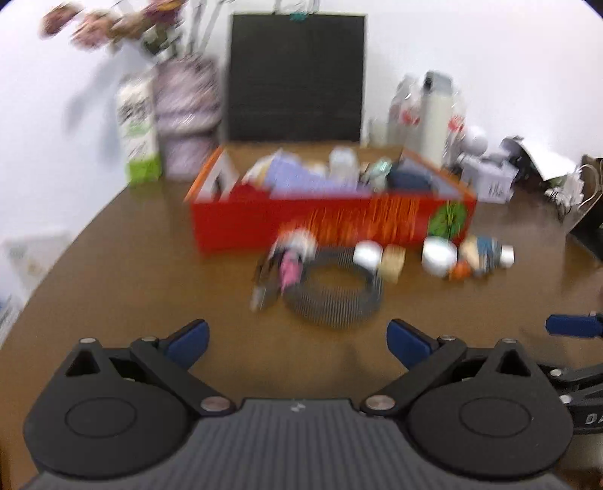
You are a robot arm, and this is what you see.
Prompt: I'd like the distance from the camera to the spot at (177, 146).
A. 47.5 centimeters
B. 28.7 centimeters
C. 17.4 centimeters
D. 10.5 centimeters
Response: A

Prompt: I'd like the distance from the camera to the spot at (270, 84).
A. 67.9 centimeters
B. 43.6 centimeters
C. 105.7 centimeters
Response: B

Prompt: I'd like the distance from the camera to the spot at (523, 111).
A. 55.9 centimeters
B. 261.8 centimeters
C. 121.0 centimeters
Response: A

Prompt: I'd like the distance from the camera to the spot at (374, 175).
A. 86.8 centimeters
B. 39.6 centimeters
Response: B

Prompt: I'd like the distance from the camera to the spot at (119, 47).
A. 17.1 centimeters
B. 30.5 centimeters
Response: B

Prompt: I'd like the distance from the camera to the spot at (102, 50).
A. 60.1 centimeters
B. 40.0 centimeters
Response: B

